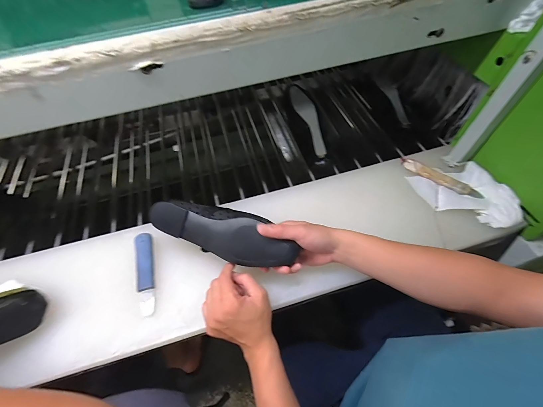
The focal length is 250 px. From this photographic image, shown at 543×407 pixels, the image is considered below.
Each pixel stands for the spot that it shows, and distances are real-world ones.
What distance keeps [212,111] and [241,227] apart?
0.89 m

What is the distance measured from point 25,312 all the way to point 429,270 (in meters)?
0.64

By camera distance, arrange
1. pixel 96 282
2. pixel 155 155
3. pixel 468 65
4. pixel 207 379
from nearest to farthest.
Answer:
pixel 96 282, pixel 468 65, pixel 207 379, pixel 155 155

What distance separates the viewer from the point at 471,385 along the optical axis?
248 millimetres

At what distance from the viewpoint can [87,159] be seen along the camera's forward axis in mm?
1133

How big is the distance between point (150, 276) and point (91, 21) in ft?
1.41

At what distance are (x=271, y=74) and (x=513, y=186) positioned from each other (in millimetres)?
607

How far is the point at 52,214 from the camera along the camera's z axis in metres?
1.11

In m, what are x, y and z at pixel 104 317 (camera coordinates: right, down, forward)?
(-0.286, 0.195, 0.436)

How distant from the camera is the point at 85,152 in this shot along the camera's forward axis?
1141 millimetres

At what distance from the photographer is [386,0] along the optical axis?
357 mm

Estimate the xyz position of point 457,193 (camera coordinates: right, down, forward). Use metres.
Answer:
(0.391, -0.022, 0.536)

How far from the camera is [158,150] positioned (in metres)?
1.17

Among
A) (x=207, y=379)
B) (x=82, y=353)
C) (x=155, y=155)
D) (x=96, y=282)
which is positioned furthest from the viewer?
(x=155, y=155)

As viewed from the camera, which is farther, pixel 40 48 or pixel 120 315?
pixel 120 315

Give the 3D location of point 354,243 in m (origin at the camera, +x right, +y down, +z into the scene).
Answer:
(0.136, 0.066, 0.417)

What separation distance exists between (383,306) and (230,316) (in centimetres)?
42.1

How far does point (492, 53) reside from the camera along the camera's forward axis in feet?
1.55

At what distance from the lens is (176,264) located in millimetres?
490

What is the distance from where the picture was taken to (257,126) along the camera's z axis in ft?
3.58

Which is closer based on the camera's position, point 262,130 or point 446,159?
point 446,159

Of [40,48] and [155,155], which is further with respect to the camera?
[155,155]

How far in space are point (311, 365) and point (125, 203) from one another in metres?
0.98
